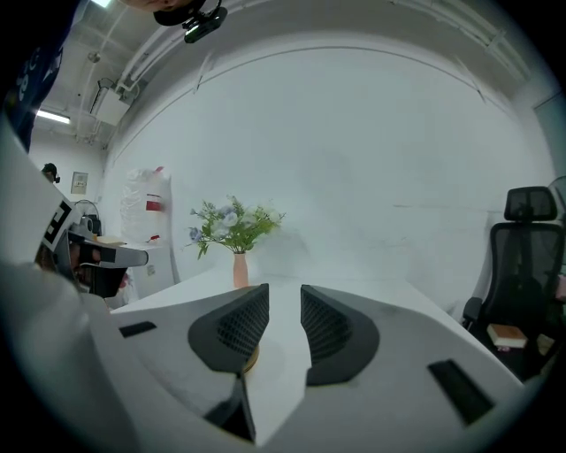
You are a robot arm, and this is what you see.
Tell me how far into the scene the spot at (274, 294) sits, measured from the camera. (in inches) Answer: 16.8 in
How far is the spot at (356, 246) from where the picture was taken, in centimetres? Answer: 48.7 cm
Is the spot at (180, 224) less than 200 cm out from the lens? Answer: yes
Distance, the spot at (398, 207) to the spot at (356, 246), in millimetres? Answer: 235 mm
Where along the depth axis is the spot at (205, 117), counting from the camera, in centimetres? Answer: 66.8 cm
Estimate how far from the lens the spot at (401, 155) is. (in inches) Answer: 16.6 in
